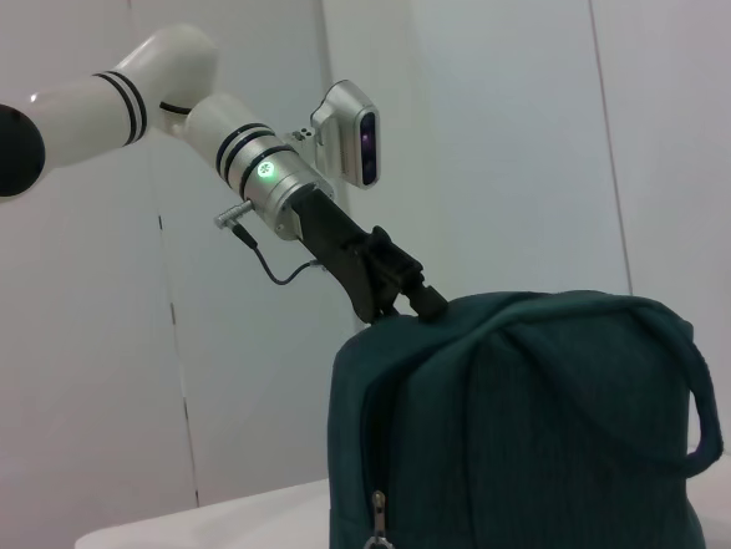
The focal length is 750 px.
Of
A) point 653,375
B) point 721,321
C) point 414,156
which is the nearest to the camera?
point 653,375

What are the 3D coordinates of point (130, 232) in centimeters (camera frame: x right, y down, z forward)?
(-43.6, -7.9, 140.3)

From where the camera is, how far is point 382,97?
3.929ft

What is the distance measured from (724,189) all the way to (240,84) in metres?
1.026

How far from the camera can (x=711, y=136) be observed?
25.41 inches

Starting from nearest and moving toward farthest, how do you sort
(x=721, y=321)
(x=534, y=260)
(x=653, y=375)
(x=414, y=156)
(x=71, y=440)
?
(x=653, y=375), (x=721, y=321), (x=534, y=260), (x=414, y=156), (x=71, y=440)

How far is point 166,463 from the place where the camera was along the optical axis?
139.5 centimetres

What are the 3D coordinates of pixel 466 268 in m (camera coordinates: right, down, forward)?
(0.139, -0.009, 1.038)

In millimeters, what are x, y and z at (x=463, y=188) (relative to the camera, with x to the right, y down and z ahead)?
(133, -116, 1014)

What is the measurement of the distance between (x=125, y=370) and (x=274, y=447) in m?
0.310

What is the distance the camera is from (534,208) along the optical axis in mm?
879

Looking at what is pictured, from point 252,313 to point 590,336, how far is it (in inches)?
43.27

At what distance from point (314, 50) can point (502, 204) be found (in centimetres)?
70.3

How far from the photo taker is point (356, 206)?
53.66 inches

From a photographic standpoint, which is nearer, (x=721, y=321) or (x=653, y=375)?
(x=653, y=375)

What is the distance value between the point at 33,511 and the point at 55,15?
2.960 ft

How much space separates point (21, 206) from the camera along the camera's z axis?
1370mm

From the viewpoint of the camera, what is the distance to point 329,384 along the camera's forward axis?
145.7 centimetres

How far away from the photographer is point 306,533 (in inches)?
25.23

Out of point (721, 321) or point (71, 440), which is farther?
point (71, 440)

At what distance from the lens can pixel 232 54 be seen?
1462 millimetres

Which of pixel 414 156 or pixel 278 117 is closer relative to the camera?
pixel 414 156

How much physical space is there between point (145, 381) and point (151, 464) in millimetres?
152
